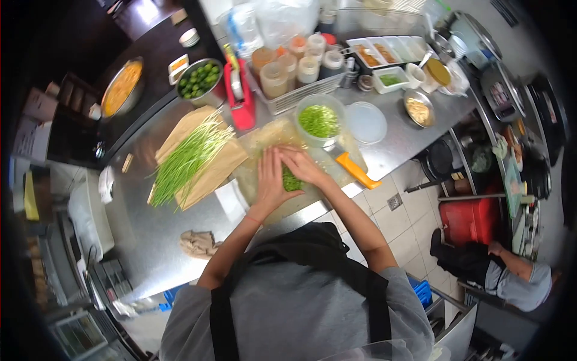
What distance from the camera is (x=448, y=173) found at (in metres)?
1.056

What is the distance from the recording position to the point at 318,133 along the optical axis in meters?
0.491

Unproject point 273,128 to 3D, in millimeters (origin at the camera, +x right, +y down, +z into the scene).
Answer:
(-59, -158, 509)

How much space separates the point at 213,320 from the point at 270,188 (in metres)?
0.331

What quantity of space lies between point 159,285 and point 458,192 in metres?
2.167

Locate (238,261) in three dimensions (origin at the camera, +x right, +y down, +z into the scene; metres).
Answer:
(-0.085, 0.117, 0.252)

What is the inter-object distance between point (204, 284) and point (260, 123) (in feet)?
1.611

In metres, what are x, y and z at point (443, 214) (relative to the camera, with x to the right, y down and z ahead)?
(1.443, 0.292, 1.335)

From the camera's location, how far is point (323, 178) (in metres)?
0.419

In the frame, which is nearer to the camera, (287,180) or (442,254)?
(287,180)

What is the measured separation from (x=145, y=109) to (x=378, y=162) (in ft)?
2.852

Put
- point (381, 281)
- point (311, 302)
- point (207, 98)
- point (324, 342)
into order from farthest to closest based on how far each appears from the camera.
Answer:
point (207, 98)
point (381, 281)
point (311, 302)
point (324, 342)

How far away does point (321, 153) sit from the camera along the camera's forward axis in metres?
0.503

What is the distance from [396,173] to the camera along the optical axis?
1401 mm

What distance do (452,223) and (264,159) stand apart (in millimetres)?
1784

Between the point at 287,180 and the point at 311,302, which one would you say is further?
the point at 287,180

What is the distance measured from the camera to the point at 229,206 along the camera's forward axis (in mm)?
477

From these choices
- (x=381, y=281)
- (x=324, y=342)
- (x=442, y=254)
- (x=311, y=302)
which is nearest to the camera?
(x=324, y=342)

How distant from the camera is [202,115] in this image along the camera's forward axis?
50.4cm

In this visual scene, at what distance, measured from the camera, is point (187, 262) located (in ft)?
1.586

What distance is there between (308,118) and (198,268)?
565 millimetres

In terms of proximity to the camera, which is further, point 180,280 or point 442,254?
point 442,254

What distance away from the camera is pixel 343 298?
0.200 m
